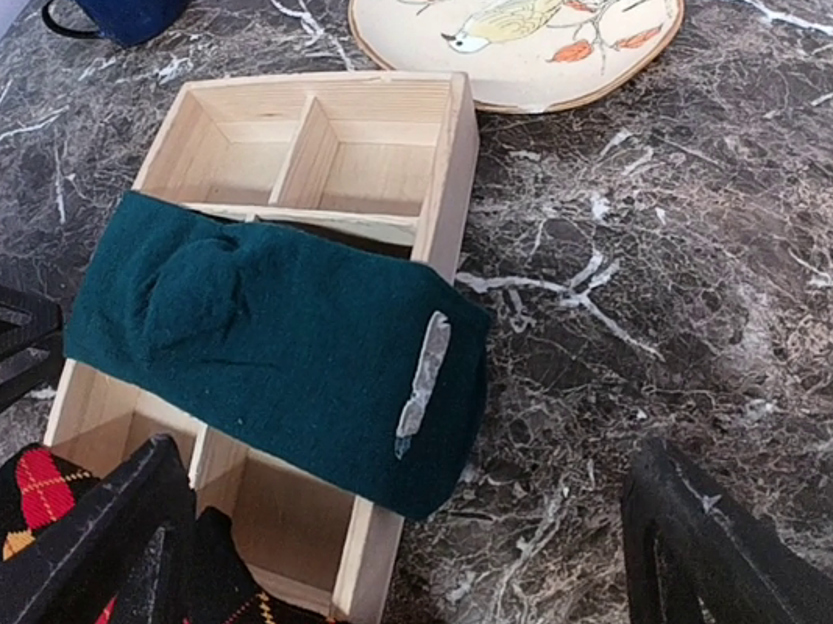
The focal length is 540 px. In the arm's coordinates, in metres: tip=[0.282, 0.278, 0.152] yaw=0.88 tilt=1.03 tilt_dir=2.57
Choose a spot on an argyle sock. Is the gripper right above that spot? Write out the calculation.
Argyle sock: pixel (241, 621)
Spot straight below the gripper: (473, 497)
Gap right in the image ~ -0.064 m
Gap up in the image ~ -0.044 m
Image right, in the arm's axes = (cos(yaw), sin(yaw)) = (cos(0.88), sin(0.88)) = (0.637, 0.771)
Image up, in the arm's axes = (-sin(yaw), cos(yaw)) = (-0.771, 0.637)
Move = gap right * image right + gap up * image up = -0.064 * (0.637, 0.771) + (-0.044) * (-0.771, 0.637) = (-0.007, -0.077) m
New position = tip + move = (0.282, 0.278) + (-0.007, -0.077) = (0.275, 0.201) m
Distance to move = sqrt((-0.007)**2 + (-0.077)**2) = 0.077 m
Lined up (within 0.02 m)? 0.077 >= 0.02, so no
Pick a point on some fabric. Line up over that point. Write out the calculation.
Fabric: pixel (283, 333)
Spot straight below the gripper: (473, 497)
Gap right in the image ~ -0.061 m
Gap up in the image ~ 0.056 m
Image right, in the arm's axes = (cos(yaw), sin(yaw)) = (cos(0.88), sin(0.88)) = (0.637, 0.771)
Image up, in the arm's axes = (-sin(yaw), cos(yaw)) = (-0.771, 0.637)
Move = gap right * image right + gap up * image up = -0.061 * (0.637, 0.771) + 0.056 * (-0.771, 0.637) = (-0.082, -0.011) m
New position = tip + move = (0.282, 0.278) + (-0.082, -0.011) = (0.200, 0.267) m
Distance to move = sqrt((-0.082)**2 + (-0.011)**2) = 0.083 m
Already lined up (within 0.02 m)? 0.083 >= 0.02, so no
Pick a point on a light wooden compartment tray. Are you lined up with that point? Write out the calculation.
Light wooden compartment tray: pixel (359, 159)
Spot straight below the gripper: (473, 497)
Gap right in the image ~ -0.053 m
Gap up in the image ~ 0.171 m
Image right, in the arm's axes = (cos(yaw), sin(yaw)) = (cos(0.88), sin(0.88)) = (0.637, 0.771)
Image up, in the arm's axes = (-sin(yaw), cos(yaw)) = (-0.771, 0.637)
Move = gap right * image right + gap up * image up = -0.053 * (0.637, 0.771) + 0.171 * (-0.771, 0.637) = (-0.166, 0.068) m
New position = tip + move = (0.282, 0.278) + (-0.166, 0.068) = (0.116, 0.346) m
Distance to move = sqrt((-0.166)**2 + 0.068**2) = 0.179 m
Lined up (within 0.02 m)? 0.179 >= 0.02, so no
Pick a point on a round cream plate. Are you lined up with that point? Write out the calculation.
Round cream plate: pixel (549, 5)
Spot straight below the gripper: (473, 497)
Gap right in the image ~ 0.064 m
Gap up in the image ~ 0.270 m
Image right, in the arm's axes = (cos(yaw), sin(yaw)) = (cos(0.88), sin(0.88)) = (0.637, 0.771)
Image up, in the arm's axes = (-sin(yaw), cos(yaw)) = (-0.771, 0.637)
Move = gap right * image right + gap up * image up = 0.064 * (0.637, 0.771) + 0.270 * (-0.771, 0.637) = (-0.167, 0.221) m
New position = tip + move = (0.282, 0.278) + (-0.167, 0.221) = (0.115, 0.499) m
Distance to move = sqrt((-0.167)**2 + 0.221**2) = 0.277 m
Lined up (within 0.02 m)? 0.277 >= 0.02, so no
